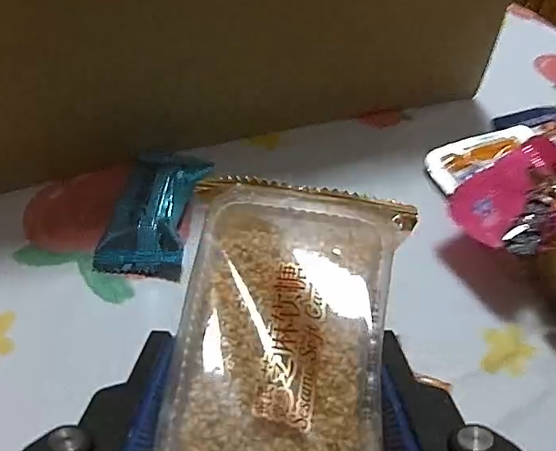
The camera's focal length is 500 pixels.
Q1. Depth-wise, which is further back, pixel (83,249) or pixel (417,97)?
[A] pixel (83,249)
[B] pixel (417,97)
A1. [B] pixel (417,97)

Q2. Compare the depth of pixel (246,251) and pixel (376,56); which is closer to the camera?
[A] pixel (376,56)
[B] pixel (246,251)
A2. [B] pixel (246,251)

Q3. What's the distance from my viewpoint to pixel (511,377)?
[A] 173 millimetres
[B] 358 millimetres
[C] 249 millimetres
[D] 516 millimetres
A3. [A] 173 millimetres

